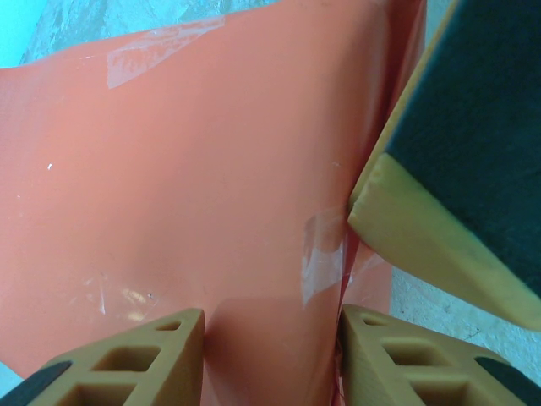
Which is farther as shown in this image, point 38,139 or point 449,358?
point 38,139

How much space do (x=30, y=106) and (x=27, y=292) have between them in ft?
0.300

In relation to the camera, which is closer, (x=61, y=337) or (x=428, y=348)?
(x=428, y=348)

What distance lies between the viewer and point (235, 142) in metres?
0.097

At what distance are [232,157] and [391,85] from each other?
0.165ft

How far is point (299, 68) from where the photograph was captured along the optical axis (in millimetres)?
89

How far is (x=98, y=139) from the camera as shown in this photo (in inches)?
5.20

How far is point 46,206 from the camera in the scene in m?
0.141

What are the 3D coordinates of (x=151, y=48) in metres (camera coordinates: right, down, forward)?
(-0.045, -0.059, 0.127)

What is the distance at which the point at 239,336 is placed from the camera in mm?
86

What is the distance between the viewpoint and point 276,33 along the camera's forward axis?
9.6 centimetres

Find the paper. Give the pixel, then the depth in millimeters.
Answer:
[195, 194], 102 millimeters

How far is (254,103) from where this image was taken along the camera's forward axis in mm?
96

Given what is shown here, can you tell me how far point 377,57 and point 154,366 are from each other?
0.289 feet

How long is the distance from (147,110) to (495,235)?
0.374ft

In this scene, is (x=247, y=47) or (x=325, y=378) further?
(x=247, y=47)

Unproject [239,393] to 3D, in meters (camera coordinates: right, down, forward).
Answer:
(-0.007, 0.049, 0.084)

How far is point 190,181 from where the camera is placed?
10.4cm
